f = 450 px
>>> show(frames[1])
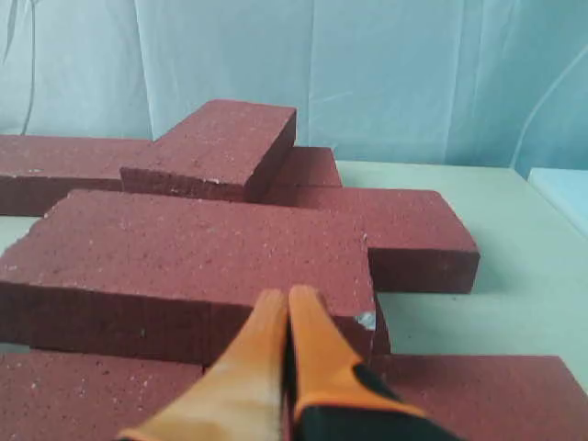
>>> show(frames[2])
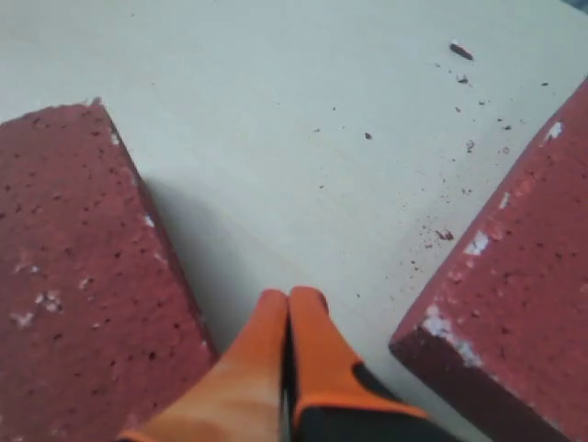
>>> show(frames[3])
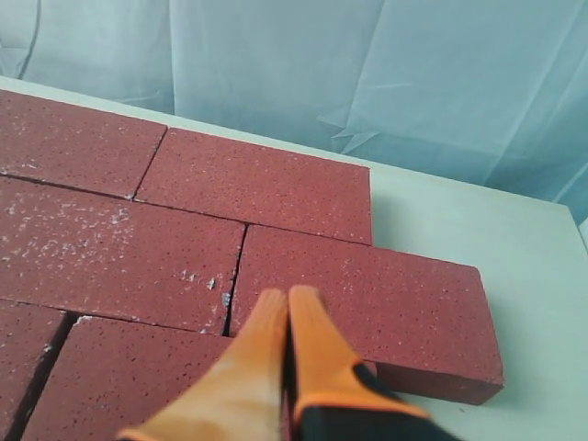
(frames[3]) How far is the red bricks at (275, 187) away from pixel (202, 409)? Close to 41.9 cm.
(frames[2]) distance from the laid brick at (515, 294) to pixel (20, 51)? ~23.1 cm
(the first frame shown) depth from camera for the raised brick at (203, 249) Depth: 30.2 cm.
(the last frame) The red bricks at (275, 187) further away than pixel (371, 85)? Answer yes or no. No.
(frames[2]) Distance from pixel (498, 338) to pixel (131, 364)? That's roughly 8.8 cm.
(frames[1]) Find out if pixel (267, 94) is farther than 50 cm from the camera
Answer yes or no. Yes.
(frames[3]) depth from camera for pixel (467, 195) 61.2 cm, roughly.
